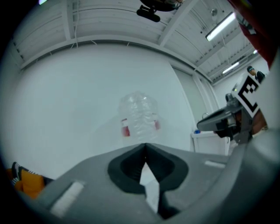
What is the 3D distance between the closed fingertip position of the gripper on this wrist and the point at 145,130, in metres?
0.262

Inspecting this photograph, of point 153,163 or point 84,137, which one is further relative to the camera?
point 84,137

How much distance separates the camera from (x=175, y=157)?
6.1cm

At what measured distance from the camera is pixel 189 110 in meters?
1.069

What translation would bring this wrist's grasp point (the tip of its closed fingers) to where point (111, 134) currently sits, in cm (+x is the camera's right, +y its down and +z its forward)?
(-28.3, 16.1, 44.4)

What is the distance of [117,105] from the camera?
2.166 feet

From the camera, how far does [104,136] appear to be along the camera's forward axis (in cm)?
52.4

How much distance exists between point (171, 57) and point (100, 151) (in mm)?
2522

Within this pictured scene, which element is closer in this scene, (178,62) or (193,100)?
(193,100)

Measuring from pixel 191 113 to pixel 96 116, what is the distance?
1.457 m

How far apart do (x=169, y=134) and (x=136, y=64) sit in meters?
1.177

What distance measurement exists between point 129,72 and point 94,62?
22.75 inches

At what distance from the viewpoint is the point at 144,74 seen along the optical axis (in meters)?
0.942

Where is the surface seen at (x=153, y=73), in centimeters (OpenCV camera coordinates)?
(20.4, -65.0, 103.4)

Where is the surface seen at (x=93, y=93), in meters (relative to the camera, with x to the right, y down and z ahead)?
(-0.520, -0.197, 0.610)

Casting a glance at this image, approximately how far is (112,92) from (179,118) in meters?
0.965

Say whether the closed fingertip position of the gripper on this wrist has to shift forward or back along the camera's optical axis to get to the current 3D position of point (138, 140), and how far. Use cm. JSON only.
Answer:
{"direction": "forward", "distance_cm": 23.1}

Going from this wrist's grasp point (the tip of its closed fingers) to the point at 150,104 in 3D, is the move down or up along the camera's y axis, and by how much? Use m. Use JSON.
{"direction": "up", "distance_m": 0.099}

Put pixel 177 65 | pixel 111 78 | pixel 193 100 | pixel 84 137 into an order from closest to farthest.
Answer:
pixel 84 137 < pixel 111 78 < pixel 193 100 < pixel 177 65

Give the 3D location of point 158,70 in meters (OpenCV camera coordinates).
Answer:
(0.303, -0.749, 1.106)

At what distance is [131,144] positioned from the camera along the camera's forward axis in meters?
0.333

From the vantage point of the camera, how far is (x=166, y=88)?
101.1cm

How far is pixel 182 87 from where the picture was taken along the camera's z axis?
1.199 m

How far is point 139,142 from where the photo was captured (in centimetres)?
34.0

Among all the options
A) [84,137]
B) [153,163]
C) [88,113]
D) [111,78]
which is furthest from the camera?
[111,78]

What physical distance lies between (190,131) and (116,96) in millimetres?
1201

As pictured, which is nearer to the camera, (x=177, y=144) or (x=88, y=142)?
(x=88, y=142)
